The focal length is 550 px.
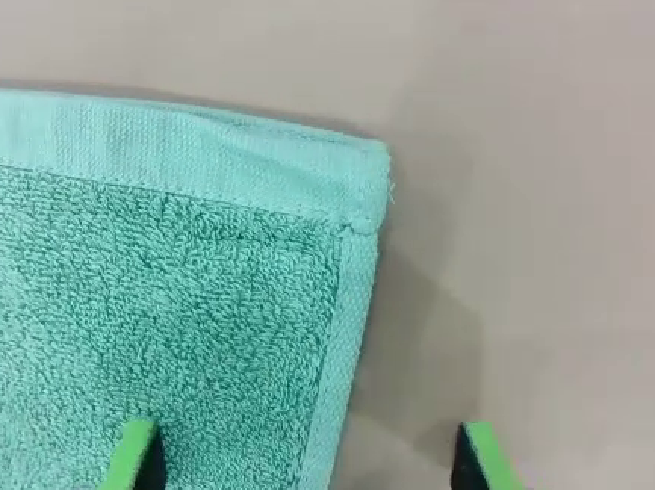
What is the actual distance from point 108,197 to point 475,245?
0.093 meters

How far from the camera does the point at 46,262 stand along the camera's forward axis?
5.31 inches

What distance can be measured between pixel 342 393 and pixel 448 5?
10.2 cm

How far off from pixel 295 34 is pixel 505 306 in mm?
85

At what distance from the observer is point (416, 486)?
14.9 cm

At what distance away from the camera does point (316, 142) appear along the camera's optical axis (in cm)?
12.7

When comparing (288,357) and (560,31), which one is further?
(288,357)

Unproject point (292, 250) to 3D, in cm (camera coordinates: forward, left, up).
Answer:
(13.3, 0.8, -0.1)

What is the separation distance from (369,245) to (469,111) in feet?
0.132

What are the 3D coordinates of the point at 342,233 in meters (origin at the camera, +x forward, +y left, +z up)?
(0.131, -0.004, 0.003)

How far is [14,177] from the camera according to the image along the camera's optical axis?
0.429 ft

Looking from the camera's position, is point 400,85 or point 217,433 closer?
point 400,85

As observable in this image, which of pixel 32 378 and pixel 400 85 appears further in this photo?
pixel 32 378

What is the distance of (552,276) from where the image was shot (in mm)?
133

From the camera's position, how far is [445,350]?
0.454ft

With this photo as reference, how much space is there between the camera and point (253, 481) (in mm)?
149

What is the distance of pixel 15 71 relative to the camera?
12.4 cm

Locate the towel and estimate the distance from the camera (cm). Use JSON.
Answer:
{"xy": [88, 312], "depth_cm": 13.9}
